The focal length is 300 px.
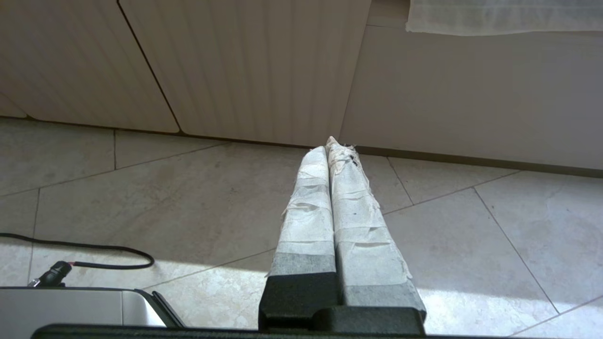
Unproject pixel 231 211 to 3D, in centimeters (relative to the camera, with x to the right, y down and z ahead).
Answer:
(-18.5, 10.3, 77.4)

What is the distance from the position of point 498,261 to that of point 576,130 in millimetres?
363

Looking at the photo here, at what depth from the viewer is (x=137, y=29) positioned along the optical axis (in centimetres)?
54.9

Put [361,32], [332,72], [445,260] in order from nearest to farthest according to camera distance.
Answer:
[361,32] < [332,72] < [445,260]

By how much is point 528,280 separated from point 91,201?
1.11 m

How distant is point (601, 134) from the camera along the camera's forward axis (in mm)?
714

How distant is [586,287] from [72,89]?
52.27 inches

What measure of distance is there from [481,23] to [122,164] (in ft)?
2.94

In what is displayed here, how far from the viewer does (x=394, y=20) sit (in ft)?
1.68

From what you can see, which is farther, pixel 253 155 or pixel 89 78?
pixel 253 155

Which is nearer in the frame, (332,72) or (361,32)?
(361,32)

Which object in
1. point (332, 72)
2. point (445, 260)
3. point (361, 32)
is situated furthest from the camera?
point (445, 260)

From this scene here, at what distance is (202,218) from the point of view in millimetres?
760

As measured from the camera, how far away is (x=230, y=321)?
25.26 inches

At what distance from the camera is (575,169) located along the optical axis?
2.867 ft

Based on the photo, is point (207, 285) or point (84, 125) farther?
point (84, 125)

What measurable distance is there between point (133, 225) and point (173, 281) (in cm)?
18.2

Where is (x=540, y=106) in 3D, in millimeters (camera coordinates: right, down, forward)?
(513, -141, 643)

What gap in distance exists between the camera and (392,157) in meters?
0.89

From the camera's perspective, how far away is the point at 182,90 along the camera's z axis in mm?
682

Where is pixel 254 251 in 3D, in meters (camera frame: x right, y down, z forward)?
(-0.118, 0.193, 0.721)

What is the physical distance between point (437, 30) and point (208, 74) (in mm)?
446

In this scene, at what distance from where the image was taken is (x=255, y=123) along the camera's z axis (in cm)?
76.9
